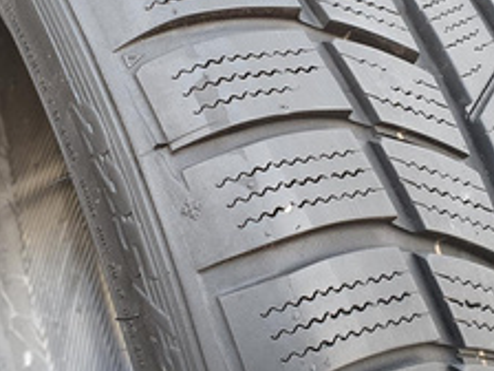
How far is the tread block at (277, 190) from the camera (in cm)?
19.0
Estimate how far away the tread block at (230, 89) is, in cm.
19.7
